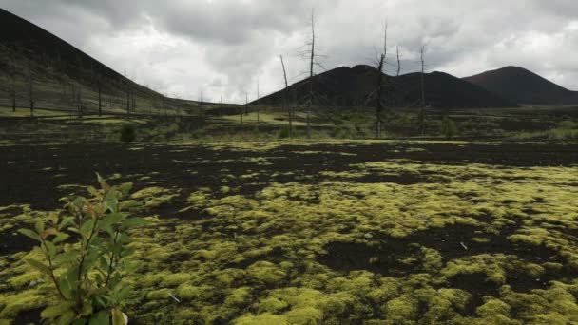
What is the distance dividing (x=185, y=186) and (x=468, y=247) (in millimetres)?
7493

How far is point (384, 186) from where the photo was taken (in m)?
9.52

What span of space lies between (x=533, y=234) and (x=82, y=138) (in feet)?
131

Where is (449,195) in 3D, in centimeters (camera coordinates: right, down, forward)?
(395, 81, 844)

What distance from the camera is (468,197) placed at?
823 centimetres

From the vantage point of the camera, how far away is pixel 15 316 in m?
3.58

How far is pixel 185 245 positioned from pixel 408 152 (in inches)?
615

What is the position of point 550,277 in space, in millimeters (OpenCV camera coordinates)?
(3253, 1435, 4250)

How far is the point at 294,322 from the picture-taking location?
11.1ft

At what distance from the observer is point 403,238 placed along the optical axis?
5.64m

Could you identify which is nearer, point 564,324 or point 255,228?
point 564,324

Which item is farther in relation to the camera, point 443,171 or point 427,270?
point 443,171

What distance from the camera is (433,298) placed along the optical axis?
376 cm

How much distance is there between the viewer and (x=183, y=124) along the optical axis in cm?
6275

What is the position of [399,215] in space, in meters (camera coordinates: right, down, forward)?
(2.23, 1.06, 6.88)

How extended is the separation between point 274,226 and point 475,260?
3.29 metres

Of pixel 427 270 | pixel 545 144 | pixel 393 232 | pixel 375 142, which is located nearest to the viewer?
pixel 427 270

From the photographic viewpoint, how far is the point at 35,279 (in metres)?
4.36

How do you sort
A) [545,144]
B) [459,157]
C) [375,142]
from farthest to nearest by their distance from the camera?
[375,142] → [545,144] → [459,157]

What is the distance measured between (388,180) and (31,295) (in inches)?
355

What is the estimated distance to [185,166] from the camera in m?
13.8

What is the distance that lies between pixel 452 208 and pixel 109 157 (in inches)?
611

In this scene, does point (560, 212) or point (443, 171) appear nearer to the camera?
point (560, 212)
